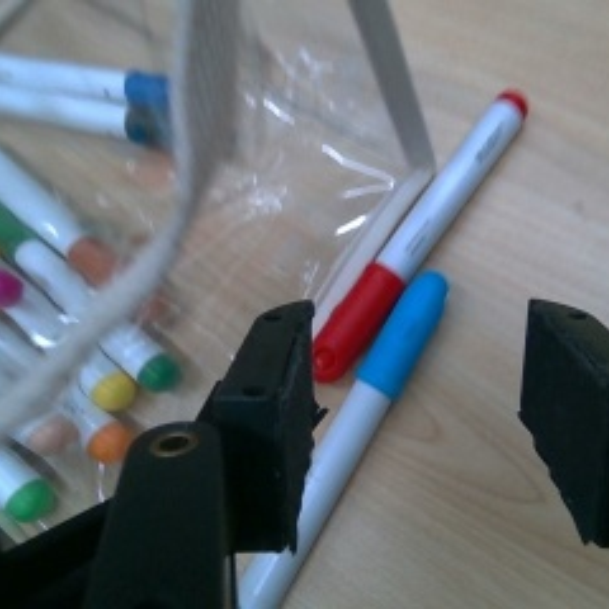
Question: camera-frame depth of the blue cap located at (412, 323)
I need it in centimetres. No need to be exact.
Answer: 19

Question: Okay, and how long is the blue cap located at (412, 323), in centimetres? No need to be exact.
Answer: 5

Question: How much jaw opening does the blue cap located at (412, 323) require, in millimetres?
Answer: 15

